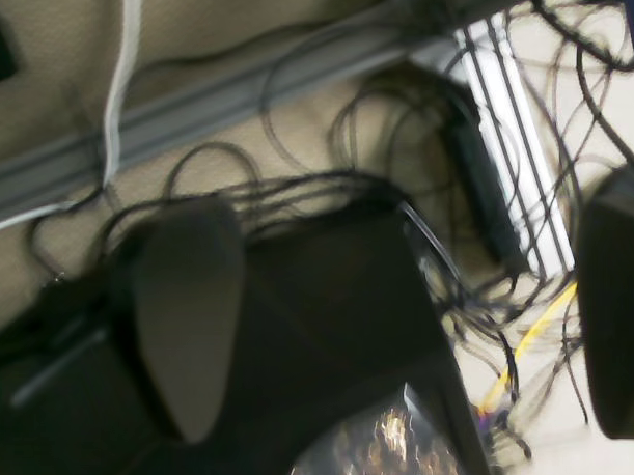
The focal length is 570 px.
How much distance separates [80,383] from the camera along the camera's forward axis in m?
0.075

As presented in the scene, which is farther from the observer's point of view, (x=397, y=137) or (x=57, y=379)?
(x=397, y=137)

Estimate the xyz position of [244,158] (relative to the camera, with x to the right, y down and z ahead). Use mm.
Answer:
(-57, -65, 491)

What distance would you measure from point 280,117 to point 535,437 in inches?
15.97

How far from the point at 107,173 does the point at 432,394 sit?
0.318 metres

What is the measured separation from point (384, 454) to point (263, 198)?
24.8cm

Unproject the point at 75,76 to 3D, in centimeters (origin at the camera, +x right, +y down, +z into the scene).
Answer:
(-18.0, -12.2, 48.0)

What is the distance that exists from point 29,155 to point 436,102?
1.060 ft

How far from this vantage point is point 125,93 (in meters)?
0.481

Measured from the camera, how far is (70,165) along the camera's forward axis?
0.492m

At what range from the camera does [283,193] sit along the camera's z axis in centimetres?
49.4

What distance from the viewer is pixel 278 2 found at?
45.6 cm

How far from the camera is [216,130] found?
486 millimetres

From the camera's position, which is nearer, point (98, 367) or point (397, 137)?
point (98, 367)

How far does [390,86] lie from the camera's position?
1.526 ft

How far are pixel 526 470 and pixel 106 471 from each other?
58.7 cm

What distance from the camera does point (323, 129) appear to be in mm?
481

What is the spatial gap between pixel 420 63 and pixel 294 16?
0.104 m

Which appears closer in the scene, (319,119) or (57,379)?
(57,379)

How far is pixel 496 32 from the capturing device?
1.444 feet

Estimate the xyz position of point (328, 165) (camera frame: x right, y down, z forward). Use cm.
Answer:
(1.2, -6.0, 48.8)
